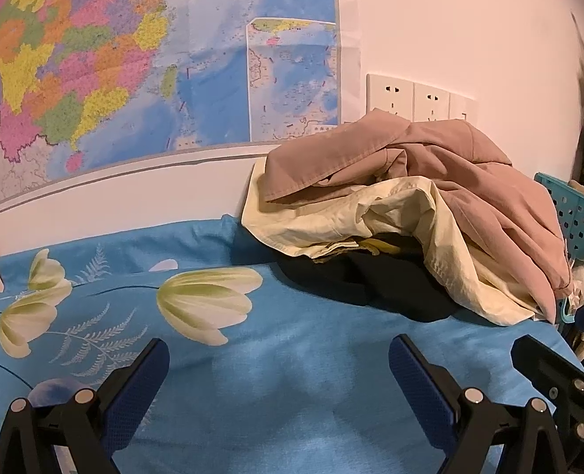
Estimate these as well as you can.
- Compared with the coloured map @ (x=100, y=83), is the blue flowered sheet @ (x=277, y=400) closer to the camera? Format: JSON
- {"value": true}
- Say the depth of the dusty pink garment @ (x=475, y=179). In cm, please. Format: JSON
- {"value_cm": 26.6}
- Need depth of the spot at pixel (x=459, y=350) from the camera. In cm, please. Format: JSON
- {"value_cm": 22.9}
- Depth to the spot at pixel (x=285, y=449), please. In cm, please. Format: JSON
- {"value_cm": 15.5}
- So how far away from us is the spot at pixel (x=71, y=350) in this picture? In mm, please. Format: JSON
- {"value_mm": 216}
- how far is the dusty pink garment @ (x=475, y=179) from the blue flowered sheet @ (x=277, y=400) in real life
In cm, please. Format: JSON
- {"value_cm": 31.7}
